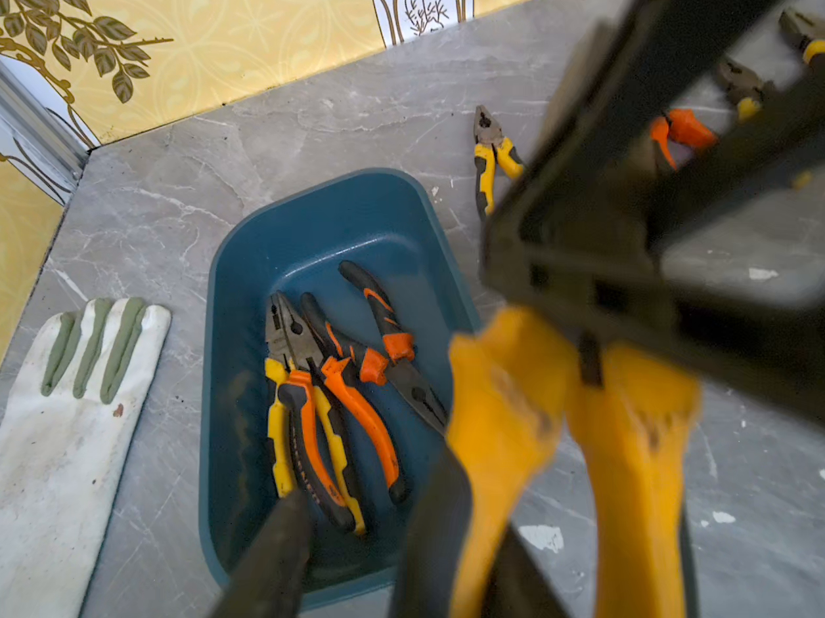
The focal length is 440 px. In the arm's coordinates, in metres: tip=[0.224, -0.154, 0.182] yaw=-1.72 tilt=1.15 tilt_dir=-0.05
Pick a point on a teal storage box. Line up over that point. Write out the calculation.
Teal storage box: pixel (304, 226)
Where the gripper would land: (456, 587)
Offset right in the picture ≈ -0.091 m
Offset up in the picture ≈ 0.222 m
Picture right, in the arm's axes = (cos(yaw), sin(yaw)) = (cos(-1.72), sin(-1.72)) = (-0.149, -0.989)
Picture up, in the arm's axes = (-sin(yaw), cos(yaw)) = (0.989, -0.149)
Move = offset right · picture right + offset up · picture up = -0.091 · (-0.149, -0.989) + 0.222 · (0.989, -0.149) = (0.233, 0.057) m
Target = tip + move = (0.224, -0.154) + (0.233, 0.057) = (0.457, -0.097) m
Length of the move = √(0.233² + 0.057²) = 0.240 m
Lined up to begin with (within 0.02 m)? 0.240 ≥ 0.02, so no
